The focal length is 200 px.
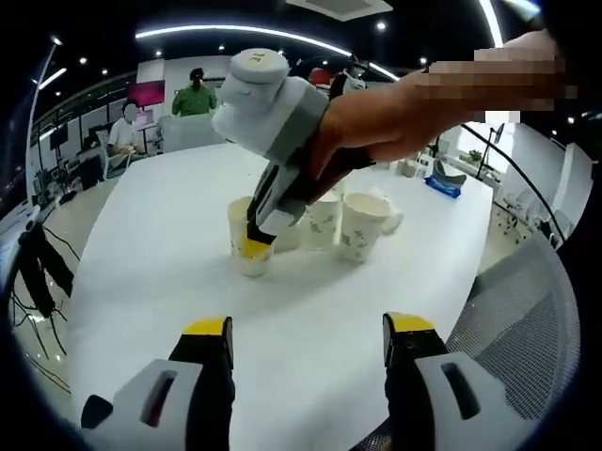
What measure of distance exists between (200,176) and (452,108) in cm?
64.5

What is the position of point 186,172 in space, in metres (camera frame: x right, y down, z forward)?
(-0.411, -0.183, 0.586)

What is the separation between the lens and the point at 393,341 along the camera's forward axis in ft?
0.245

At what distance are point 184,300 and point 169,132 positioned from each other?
39.90 inches

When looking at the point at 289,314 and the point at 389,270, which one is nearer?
the point at 289,314

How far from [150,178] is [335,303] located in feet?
2.335

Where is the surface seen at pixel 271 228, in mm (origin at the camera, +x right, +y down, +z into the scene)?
(-29, 3, 169)

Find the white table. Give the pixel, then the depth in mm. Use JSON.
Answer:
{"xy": [141, 235], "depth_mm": 297}

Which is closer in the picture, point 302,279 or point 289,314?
point 289,314

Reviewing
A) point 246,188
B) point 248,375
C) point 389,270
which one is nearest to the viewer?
point 248,375

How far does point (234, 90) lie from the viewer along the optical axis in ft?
0.296

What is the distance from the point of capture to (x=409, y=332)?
7.8 cm

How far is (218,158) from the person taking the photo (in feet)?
2.431

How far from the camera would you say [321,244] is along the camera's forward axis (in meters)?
0.323

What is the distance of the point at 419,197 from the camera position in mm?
596

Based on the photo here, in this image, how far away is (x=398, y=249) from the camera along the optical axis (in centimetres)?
34.8

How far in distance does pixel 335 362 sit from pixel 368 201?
9.24 inches

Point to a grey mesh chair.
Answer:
[527,319]

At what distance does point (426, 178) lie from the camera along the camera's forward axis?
29.62 inches
